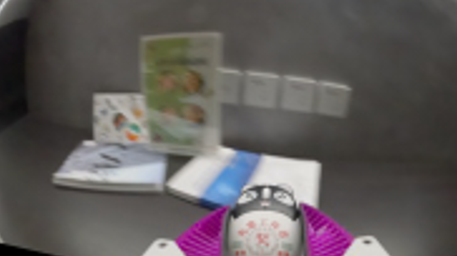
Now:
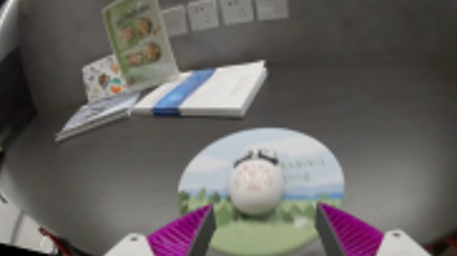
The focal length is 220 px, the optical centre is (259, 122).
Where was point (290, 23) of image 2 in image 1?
[346, 123]
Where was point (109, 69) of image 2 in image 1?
[129, 110]
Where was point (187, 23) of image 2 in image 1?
[239, 93]
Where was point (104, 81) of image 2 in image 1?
[119, 121]
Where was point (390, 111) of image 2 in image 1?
[425, 231]
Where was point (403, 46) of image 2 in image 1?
[427, 153]
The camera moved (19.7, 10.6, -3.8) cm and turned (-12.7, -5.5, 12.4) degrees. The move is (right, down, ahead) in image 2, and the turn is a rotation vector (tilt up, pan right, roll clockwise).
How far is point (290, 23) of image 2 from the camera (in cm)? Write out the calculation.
Same point in image 1: (346, 123)
Lens distortion: too large to triangulate
Depth ≈ 61.2 cm
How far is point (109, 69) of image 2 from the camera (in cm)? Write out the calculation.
Same point in image 1: (129, 110)
Lens distortion: too large to triangulate
Depth ≈ 64.5 cm
